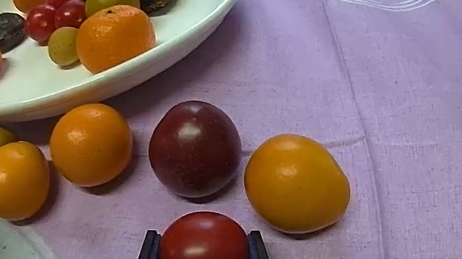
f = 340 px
Query: Moving your eyes downward from the top of the picture, which do you hit first: the red cherry tomato near x=204, y=252 or the dark plum?
Result: the dark plum
Query: For the part of the white oval plate near x=24, y=104 to be deleted by the crop, which half of the frame should be trimmed off, right or left?
Result: left
